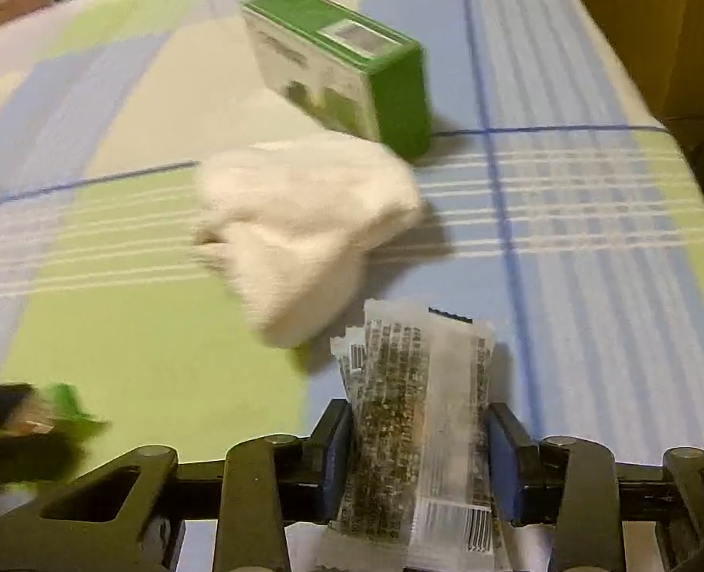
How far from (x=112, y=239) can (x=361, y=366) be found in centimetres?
17.3

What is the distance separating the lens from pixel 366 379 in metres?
0.143

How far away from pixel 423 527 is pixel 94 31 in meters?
0.495

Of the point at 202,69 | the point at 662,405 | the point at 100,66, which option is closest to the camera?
the point at 662,405

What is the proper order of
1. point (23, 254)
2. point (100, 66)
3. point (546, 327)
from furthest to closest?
point (100, 66) → point (23, 254) → point (546, 327)

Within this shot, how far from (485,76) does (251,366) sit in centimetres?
20.1

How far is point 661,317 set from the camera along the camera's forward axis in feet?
0.611

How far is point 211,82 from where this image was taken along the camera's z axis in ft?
1.109

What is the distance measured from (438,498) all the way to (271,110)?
0.242 meters

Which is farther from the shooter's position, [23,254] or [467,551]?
[23,254]

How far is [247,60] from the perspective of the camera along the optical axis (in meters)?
0.347

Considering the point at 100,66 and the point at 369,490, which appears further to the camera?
the point at 100,66

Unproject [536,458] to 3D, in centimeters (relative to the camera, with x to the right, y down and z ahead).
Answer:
(3.3, 3.2, 9.7)

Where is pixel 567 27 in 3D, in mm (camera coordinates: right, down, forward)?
(133, -164, 317)

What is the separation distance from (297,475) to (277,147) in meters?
0.150

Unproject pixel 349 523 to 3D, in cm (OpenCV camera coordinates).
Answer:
(-0.2, 5.3, 12.1)

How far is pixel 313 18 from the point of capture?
249mm

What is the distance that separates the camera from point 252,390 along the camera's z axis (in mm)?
199

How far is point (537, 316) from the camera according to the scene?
0.197 m

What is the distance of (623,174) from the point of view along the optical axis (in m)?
0.234

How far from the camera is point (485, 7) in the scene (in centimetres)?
34.5

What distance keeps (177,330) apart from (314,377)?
0.063 meters

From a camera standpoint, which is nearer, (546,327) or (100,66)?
(546,327)
